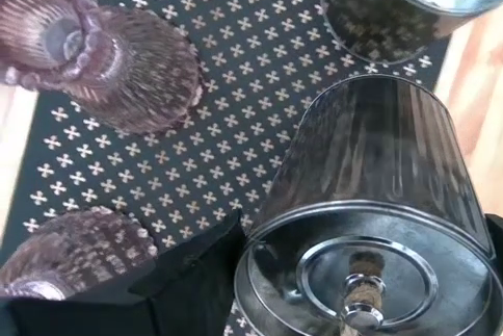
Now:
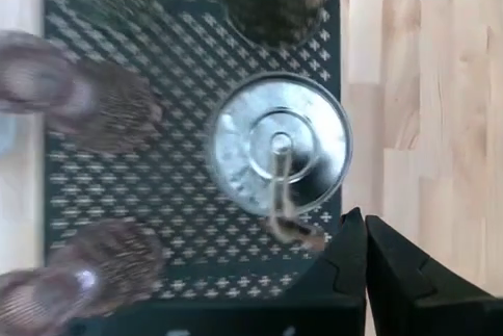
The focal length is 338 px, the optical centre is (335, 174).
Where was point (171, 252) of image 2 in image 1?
hidden
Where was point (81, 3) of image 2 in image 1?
out of view
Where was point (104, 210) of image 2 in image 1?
[96, 196]
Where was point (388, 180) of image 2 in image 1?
hidden
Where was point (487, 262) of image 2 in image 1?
hidden
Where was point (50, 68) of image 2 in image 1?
[76, 25]
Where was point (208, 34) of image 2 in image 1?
[287, 14]
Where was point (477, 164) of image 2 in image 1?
out of view
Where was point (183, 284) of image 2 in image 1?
hidden
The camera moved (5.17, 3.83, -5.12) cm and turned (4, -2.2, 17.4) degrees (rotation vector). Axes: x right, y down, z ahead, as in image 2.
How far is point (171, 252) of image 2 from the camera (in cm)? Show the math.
In image 1: hidden, so can't triangulate
Depth by eye ≈ 25.1 cm
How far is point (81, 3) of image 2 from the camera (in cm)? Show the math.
In image 1: out of view, so can't triangulate
Depth by eye ≈ 23.9 cm
